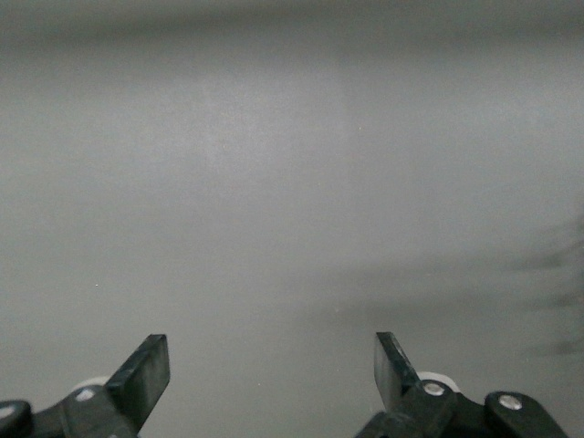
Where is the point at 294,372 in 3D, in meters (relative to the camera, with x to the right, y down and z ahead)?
(-0.001, 0.252, 0.592)

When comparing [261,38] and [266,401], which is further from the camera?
[266,401]

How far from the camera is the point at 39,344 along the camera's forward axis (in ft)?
1.963

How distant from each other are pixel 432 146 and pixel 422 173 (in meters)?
0.045

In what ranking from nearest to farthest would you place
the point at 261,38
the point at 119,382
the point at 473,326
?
the point at 119,382 → the point at 261,38 → the point at 473,326

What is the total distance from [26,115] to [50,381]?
1.470 ft

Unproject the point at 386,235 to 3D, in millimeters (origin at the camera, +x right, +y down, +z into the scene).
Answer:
(146, 21, 565)

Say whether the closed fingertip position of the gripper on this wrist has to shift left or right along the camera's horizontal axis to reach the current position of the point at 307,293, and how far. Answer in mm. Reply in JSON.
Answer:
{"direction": "right", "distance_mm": 30}

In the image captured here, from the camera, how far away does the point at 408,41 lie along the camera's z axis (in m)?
0.533

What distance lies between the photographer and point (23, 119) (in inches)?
22.03

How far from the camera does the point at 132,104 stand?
0.553 m

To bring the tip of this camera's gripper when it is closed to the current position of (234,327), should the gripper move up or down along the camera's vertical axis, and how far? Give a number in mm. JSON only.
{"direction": "down", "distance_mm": 111}

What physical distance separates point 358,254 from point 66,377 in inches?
21.31

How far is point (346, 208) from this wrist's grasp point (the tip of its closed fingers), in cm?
41.7

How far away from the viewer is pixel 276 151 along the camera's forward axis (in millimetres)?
555

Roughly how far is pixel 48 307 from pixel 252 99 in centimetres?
48.6

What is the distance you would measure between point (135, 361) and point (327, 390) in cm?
53.4

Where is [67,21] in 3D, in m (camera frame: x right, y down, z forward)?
(-0.352, -0.311, 0.542)

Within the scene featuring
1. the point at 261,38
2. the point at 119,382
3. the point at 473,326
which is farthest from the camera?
the point at 473,326

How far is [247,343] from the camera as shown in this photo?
589mm

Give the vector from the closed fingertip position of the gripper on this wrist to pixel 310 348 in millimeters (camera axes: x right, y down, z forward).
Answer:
(37, 146, 423)

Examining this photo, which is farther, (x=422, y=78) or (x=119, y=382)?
(x=422, y=78)

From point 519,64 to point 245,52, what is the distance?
41.7 cm

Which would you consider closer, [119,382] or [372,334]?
[119,382]

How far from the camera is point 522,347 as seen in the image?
1.893 ft

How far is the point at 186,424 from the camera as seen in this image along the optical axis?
1.992ft

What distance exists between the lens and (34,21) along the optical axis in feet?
1.783
